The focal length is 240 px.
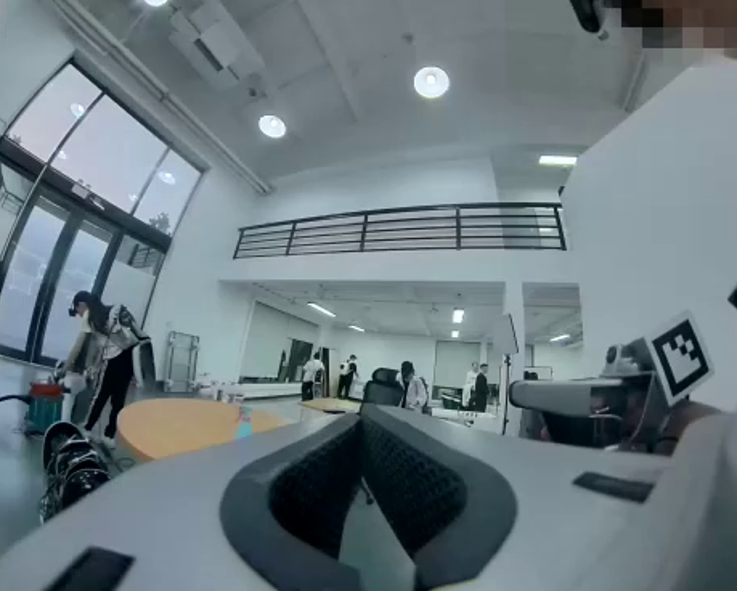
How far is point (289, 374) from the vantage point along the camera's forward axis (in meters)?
7.13

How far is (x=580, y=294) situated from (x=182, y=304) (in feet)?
20.30

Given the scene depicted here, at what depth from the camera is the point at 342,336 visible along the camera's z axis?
25.587 feet

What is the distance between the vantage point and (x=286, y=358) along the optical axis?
23.003 ft

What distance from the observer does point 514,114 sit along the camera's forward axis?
3489mm

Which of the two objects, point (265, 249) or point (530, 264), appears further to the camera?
point (265, 249)

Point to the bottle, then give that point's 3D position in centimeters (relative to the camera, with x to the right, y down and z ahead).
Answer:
(244, 413), at (-48.5, 47.1, 84.2)

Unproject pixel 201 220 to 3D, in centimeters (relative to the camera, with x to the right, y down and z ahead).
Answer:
(-328.5, -147.8, 409.2)

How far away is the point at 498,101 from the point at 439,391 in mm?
7492

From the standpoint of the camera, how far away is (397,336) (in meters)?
7.42

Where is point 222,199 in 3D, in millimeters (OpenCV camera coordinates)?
(-3093, -2039, 4475)

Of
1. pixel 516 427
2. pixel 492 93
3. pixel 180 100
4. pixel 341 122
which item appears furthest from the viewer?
pixel 341 122

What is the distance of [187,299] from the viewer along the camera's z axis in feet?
12.82

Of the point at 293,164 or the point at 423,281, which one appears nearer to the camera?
the point at 423,281

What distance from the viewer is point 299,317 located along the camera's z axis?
752.2 centimetres

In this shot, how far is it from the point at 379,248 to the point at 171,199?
4.02 metres

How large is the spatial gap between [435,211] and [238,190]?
4.28 m

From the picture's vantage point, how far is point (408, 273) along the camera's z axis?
3267 mm
